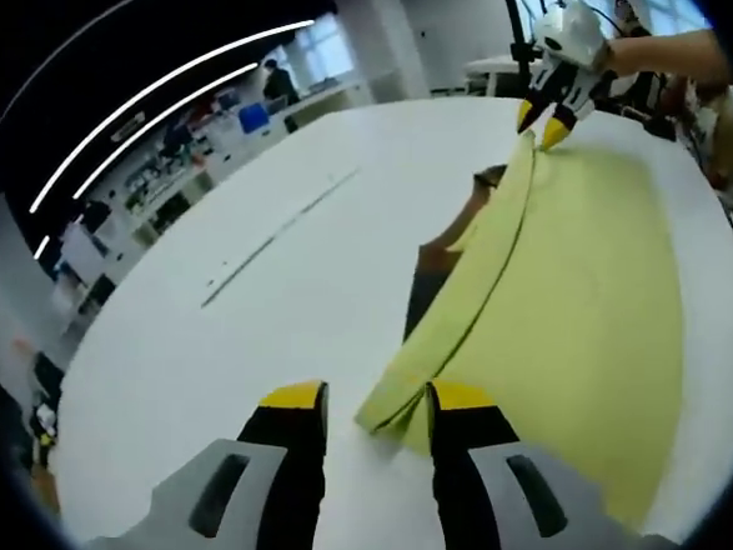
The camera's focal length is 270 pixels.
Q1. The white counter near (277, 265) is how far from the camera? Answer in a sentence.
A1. The depth is 11.0 inches.

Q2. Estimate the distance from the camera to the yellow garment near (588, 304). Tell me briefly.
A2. 5.2 inches.

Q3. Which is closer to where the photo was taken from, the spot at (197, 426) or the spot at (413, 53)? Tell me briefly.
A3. the spot at (197, 426)

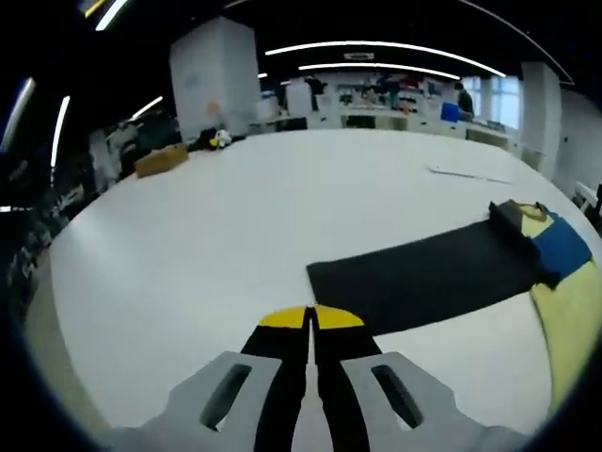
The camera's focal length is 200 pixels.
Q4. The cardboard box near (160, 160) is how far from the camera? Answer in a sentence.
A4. The depth is 26.1 inches.

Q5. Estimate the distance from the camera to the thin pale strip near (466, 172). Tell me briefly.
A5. 14.9 inches.

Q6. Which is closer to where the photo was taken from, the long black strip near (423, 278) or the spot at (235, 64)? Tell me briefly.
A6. the long black strip near (423, 278)

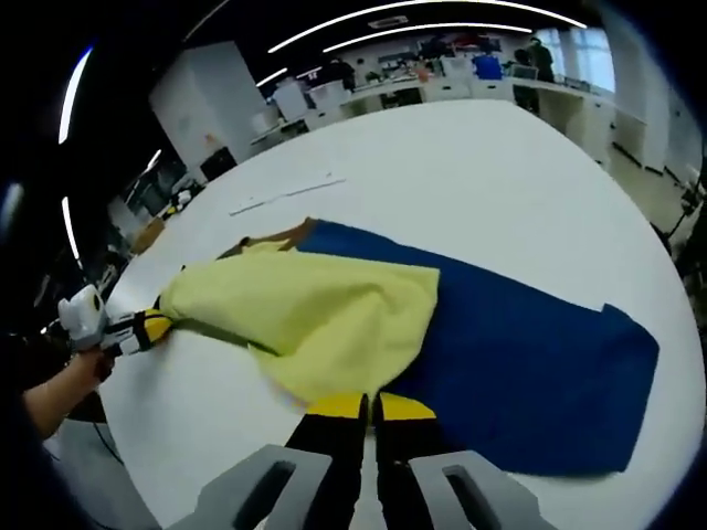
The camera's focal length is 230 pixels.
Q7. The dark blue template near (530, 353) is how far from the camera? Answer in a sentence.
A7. The depth is 4.5 inches.

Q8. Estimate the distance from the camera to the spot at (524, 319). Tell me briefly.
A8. 5.1 inches.

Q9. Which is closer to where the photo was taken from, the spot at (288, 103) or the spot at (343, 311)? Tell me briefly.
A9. the spot at (343, 311)

